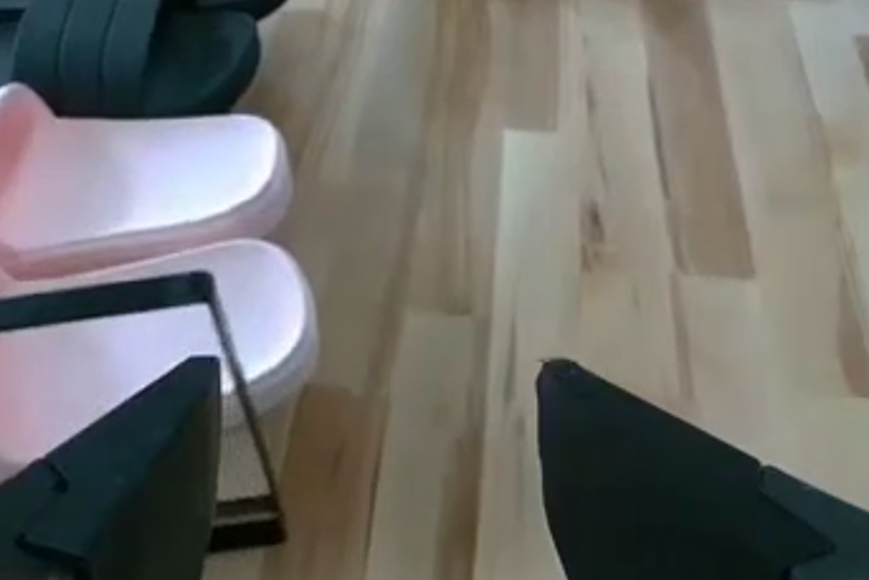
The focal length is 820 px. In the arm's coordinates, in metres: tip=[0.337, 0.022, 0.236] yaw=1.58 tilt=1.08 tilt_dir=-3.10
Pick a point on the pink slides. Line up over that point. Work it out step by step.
Pink slides: at (49, 211)
Spot straight below the gripper: below the picture
Gap right in the picture ≈ -0.147 m
Gap up in the picture ≈ 0.212 m
Picture right, in the arm's axes = (cos(yaw), sin(yaw)) = (cos(1.58), sin(1.58)) = (-0.009, 1.000)
Picture up, in the arm's axes = (-sin(yaw), cos(yaw)) = (-1.000, -0.009)
Move = gap right × picture right + gap up × picture up = -0.147 × (-0.009, 1.000) + 0.212 × (-1.000, -0.009) = (-0.211, -0.149) m
New position = tip + move = (0.337, 0.022) + (-0.211, -0.149) = (0.126, -0.127) m
Length of the move = √((-0.211)² + (-0.149)²) = 0.258 m
Already lined up (within 0.02 m)? 0.258 ≥ 0.02, so no
